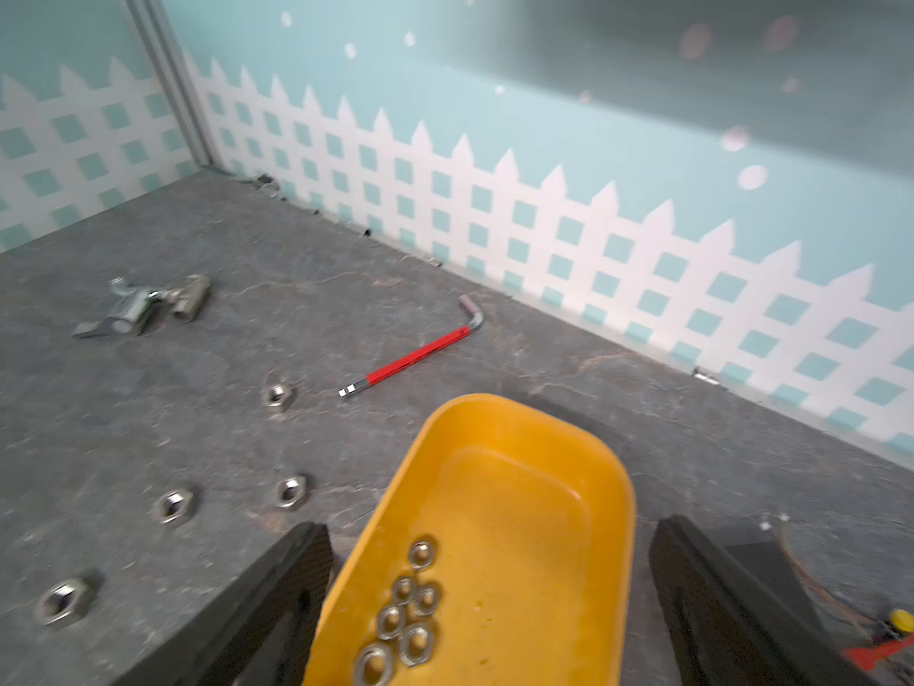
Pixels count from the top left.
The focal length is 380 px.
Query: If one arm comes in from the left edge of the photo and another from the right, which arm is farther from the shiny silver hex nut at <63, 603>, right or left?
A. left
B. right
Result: B.
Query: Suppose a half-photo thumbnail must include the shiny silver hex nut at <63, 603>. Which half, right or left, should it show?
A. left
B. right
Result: A.
